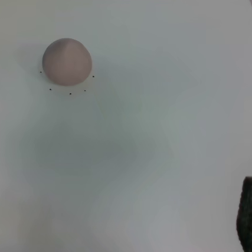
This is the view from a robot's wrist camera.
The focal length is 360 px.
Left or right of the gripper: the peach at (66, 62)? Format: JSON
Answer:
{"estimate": "left"}
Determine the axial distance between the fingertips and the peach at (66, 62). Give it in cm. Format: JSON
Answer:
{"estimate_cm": 35.9}
